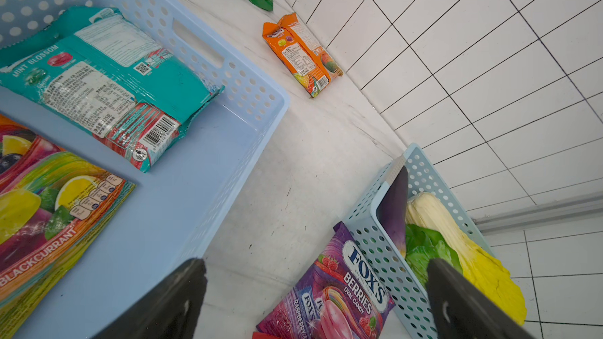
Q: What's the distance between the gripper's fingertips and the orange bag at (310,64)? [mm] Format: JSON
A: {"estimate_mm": 402}
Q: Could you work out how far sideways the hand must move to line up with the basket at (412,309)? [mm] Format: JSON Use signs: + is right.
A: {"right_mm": 132}
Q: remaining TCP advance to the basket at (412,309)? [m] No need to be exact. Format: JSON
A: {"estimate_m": 0.12}
